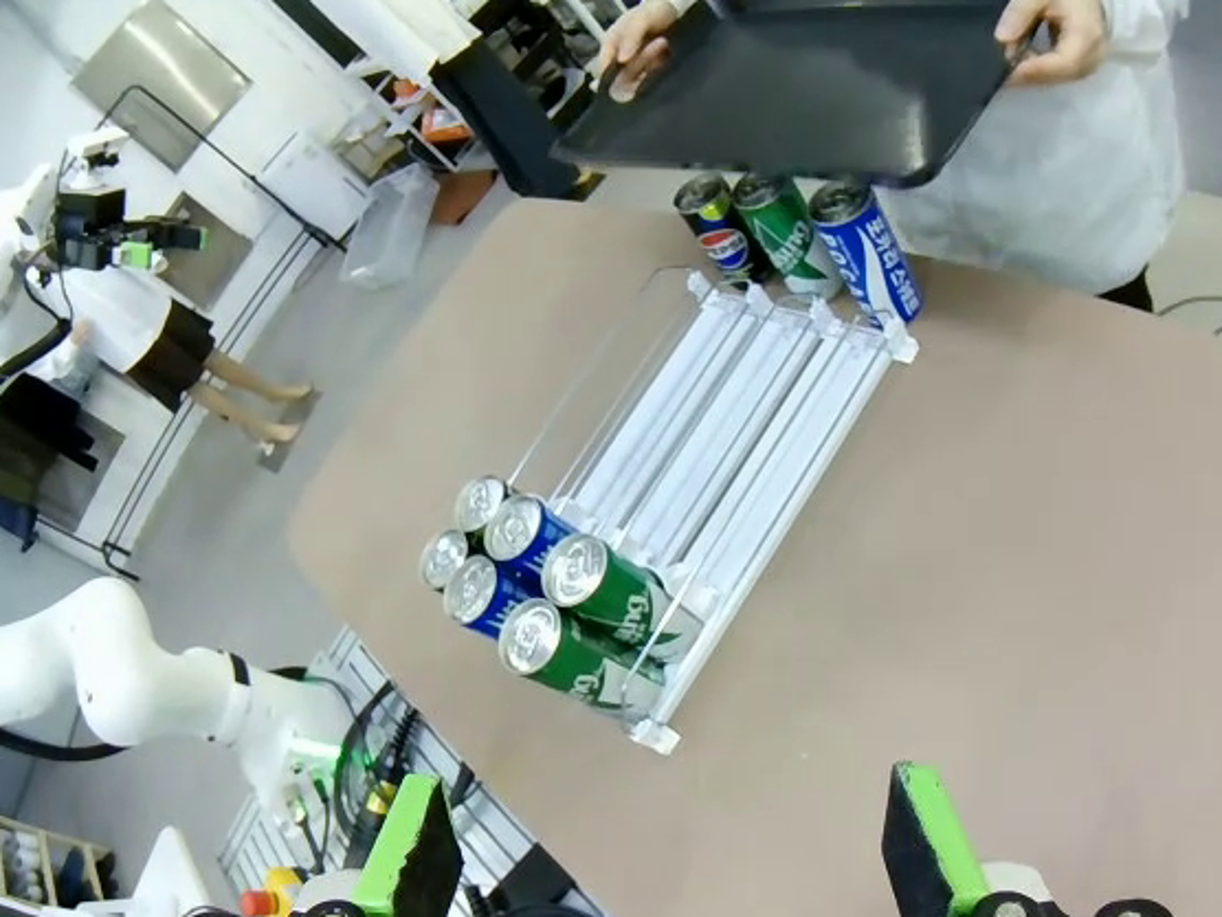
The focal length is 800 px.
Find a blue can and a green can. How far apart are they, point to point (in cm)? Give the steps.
Blue can: pixel (521, 535), depth ≈ 55.4 cm
Green can: pixel (620, 597), depth ≈ 51.8 cm
Offset in the image plane ≈ 8.3 cm
Depth offset = 55.4 - 51.8 = 3.6 cm
Distance = √(offset in the image plane² + depth offset²) = √(8.3² + 3.6²) = 9.0 cm
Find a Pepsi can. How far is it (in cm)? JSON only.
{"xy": [702, 201], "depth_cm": 66.0}
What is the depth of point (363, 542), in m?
0.907
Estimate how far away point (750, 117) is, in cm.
55.1
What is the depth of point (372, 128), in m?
3.562
